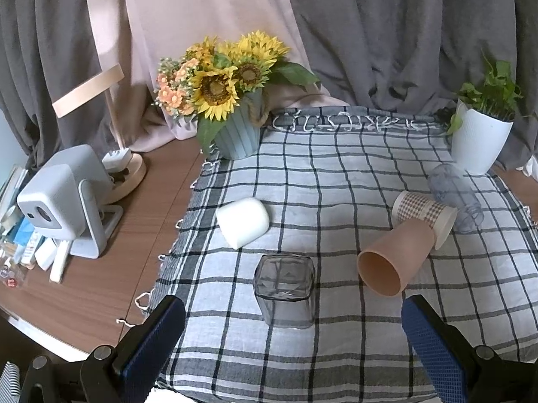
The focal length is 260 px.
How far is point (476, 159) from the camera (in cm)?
48.2
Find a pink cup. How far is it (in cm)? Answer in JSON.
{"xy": [394, 258], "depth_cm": 29.7}
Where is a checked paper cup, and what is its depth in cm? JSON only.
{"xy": [425, 217], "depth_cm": 36.1}
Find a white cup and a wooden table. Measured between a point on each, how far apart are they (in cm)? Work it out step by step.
White cup: at (243, 222), depth ≈ 38.5 cm
Wooden table: at (132, 257), depth ≈ 41.7 cm
Difference in the image plane ≈ 22.9 cm
Depth difference = 41.7 − 38.5 = 3.2 cm
Straight-line distance = √(difference in the image plane² + depth difference²) = √(22.9² + 3.2²) = 23.1 cm
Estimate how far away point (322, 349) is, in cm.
29.8
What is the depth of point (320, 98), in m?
0.65
